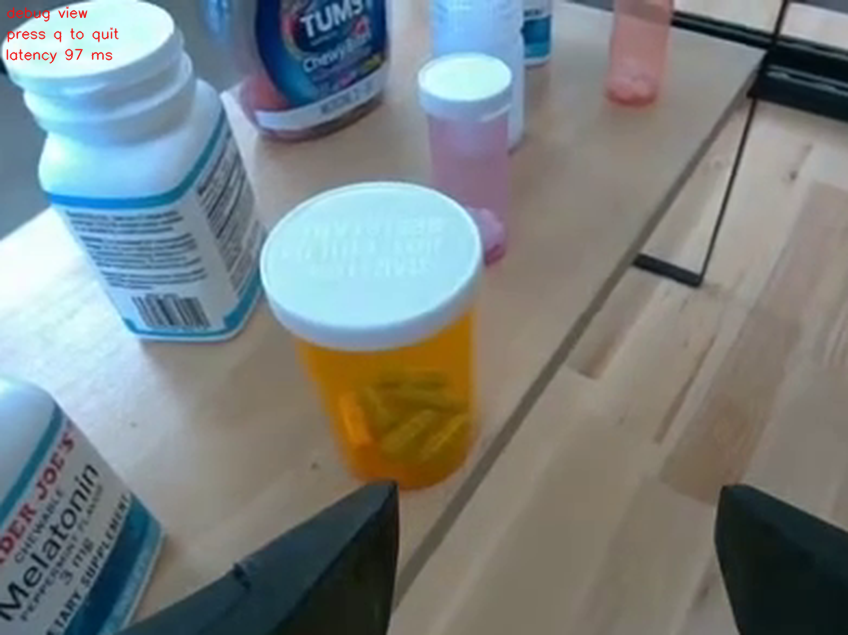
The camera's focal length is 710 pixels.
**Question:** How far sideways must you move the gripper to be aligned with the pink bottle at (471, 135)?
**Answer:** left by 21 mm

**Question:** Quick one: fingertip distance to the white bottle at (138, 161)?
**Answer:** ~141 mm

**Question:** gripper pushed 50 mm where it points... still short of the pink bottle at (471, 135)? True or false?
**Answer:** true

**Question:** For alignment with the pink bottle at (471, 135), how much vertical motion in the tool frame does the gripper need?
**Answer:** up by 57 mm

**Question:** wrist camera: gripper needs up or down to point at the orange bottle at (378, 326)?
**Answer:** up

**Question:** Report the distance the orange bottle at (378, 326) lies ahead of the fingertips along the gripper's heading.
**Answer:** ~31 mm

